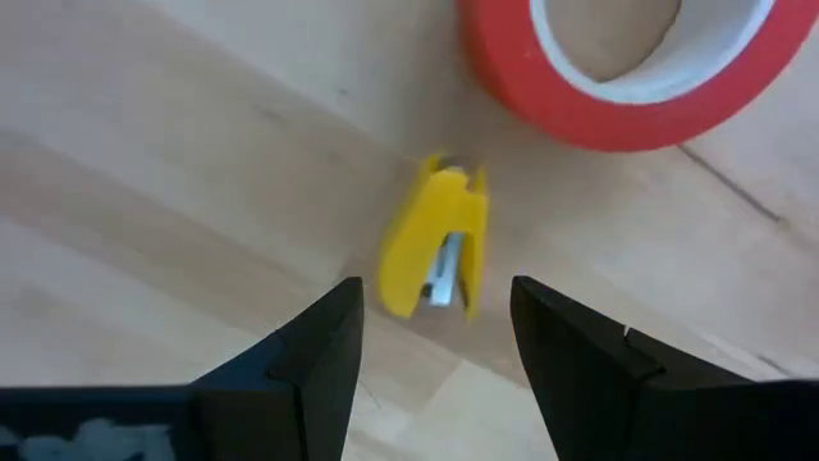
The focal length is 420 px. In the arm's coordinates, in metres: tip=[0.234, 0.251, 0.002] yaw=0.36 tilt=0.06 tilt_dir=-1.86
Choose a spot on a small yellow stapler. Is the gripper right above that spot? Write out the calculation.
Small yellow stapler: at (438, 243)
Going straight down, the gripper lands at: (447, 295)
Offset right in the picture ≈ -0.003 m
Offset up in the picture ≈ 0.017 m
Picture right, in the arm's axes = (cos(yaw), sin(yaw)) = (cos(0.36), sin(0.36)) = (0.936, 0.352)
Picture up, in the arm's axes = (-sin(yaw), cos(yaw)) = (-0.352, 0.936)
Move = offset right · picture right + offset up · picture up = -0.003 · (0.936, 0.352) + 0.017 · (-0.352, 0.936) = (-0.009, 0.015) m
Target = tip + move = (0.234, 0.251) + (-0.009, 0.015) = (0.225, 0.266) m
Length of the move = √((-0.009)² + 0.015²) = 0.017 m
Lined up (within 0.02 m)? 0.017 < 0.02, so yes
